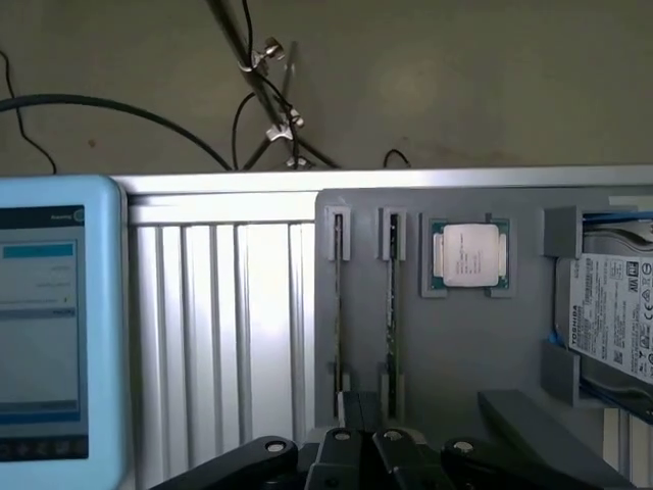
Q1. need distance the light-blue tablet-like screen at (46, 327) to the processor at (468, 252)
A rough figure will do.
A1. around 28 centimeters

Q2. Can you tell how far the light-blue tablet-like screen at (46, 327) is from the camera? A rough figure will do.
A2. around 26 centimeters

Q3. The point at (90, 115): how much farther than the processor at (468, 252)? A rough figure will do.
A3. around 86 centimeters

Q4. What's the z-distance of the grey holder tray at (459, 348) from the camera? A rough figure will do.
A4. around 28 centimeters

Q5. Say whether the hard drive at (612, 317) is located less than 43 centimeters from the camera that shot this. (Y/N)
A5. Y

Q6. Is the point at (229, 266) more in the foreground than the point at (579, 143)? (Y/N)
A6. Y

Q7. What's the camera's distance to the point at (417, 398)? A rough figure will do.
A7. around 28 centimeters

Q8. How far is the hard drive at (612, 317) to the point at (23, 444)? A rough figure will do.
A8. around 37 centimeters

